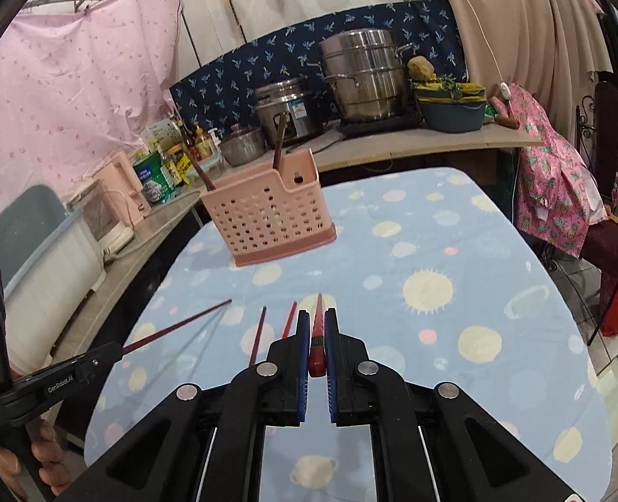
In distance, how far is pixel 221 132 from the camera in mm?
1238

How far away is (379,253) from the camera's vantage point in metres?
0.36

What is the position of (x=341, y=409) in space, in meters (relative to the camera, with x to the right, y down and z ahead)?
(0.008, 0.043, 0.060)

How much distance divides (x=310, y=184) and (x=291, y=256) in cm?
12.4

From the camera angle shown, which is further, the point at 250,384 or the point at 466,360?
the point at 466,360

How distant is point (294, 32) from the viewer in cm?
84.0

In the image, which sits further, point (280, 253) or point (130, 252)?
point (130, 252)

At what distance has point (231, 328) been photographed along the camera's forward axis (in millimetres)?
336

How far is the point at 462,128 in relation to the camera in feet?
2.01

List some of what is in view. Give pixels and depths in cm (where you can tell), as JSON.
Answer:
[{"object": "pink-patterned cloth", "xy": [555, 183]}, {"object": "basket", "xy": [266, 216], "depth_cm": 39.5}, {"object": "bright red chopstick", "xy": [317, 321]}]

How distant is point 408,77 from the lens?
0.73 metres

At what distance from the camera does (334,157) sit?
0.68 metres

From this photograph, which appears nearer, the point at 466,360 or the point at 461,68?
the point at 466,360

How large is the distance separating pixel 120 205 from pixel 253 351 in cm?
71.3

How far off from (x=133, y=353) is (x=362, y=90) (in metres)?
0.89

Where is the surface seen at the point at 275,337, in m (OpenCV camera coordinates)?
(-0.041, 0.105, 0.301)

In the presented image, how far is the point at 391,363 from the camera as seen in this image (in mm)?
229
